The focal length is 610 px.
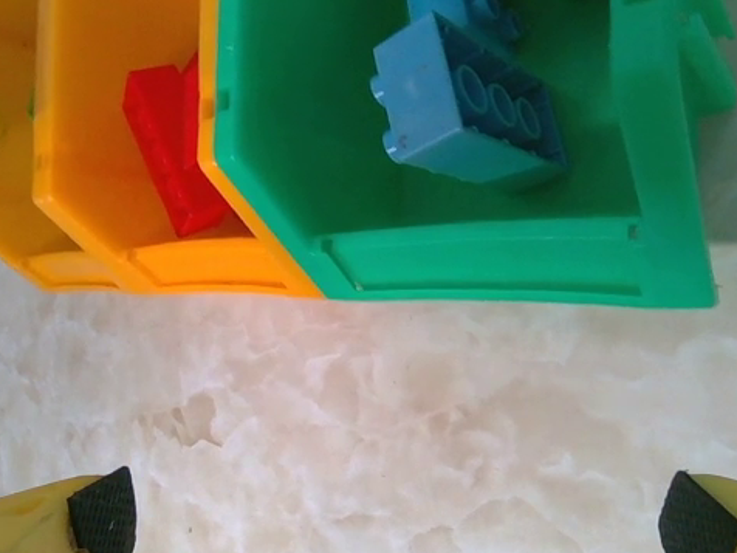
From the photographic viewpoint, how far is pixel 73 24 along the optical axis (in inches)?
10.14

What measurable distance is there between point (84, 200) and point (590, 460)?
220mm

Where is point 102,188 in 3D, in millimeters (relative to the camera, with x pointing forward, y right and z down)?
(265, -114, -38)

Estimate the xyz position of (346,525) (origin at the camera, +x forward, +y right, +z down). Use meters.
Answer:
(0.247, -0.009, 0.101)

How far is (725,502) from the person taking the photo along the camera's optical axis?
77 mm

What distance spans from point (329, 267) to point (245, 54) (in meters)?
0.067

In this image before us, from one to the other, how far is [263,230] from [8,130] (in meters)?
0.239

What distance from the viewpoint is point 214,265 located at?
244 mm

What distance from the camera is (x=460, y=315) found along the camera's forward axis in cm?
21.4

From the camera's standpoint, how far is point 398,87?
0.149 meters

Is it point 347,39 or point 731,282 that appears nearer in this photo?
point 731,282

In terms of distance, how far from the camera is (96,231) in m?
0.263

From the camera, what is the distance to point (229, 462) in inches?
11.73

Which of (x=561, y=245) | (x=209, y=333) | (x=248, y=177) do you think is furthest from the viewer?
(x=209, y=333)

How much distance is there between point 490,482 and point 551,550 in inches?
1.12

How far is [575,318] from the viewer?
0.187 metres

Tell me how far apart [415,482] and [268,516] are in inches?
3.52

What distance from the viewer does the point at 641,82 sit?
0.101 m

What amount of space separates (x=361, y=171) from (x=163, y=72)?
101 mm

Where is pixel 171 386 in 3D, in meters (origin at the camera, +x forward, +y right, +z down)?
(0.333, -0.107, 0.060)

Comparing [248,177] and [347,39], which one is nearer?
[248,177]

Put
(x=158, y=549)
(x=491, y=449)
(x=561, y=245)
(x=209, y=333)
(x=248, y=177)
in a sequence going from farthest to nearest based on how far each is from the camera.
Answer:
1. (x=158, y=549)
2. (x=209, y=333)
3. (x=491, y=449)
4. (x=248, y=177)
5. (x=561, y=245)
